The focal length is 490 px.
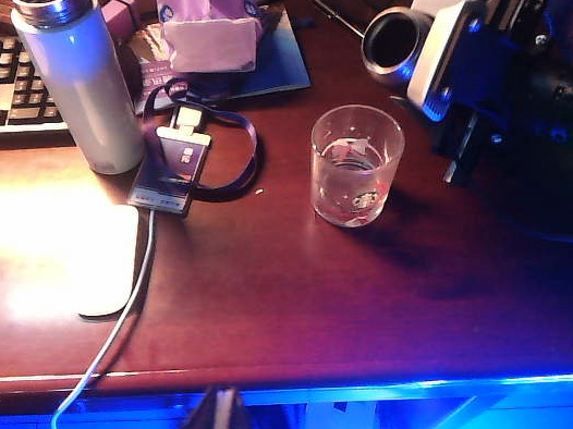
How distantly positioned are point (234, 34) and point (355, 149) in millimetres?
189

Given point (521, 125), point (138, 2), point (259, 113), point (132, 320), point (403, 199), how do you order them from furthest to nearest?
1. point (138, 2)
2. point (259, 113)
3. point (403, 199)
4. point (132, 320)
5. point (521, 125)

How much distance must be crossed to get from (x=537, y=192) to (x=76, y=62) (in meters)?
0.444

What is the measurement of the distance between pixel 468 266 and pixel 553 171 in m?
0.153

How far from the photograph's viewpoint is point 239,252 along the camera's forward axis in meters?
0.466

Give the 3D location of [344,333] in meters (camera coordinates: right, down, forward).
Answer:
(0.049, 0.101, 0.425)

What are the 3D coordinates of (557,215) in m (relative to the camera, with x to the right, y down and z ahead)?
(0.261, 0.000, 0.488)

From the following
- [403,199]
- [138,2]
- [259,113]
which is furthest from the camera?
[138,2]

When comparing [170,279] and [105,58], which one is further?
[170,279]

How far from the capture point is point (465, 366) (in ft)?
1.349

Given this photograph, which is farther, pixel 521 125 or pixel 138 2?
pixel 138 2

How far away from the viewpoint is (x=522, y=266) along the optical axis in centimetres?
45.9

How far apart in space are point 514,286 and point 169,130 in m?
0.378

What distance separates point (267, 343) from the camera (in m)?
0.420

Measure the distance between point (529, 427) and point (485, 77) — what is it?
42.45 inches

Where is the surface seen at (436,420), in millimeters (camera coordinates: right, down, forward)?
(224, 309, 764)

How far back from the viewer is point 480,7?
1.069ft

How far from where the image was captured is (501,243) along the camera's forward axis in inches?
18.56

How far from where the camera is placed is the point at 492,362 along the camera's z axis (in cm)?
41.3

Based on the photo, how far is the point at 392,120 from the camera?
42.4cm

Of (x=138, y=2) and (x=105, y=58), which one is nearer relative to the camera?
(x=105, y=58)

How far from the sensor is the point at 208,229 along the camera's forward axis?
479 millimetres

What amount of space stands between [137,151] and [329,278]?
0.236 metres
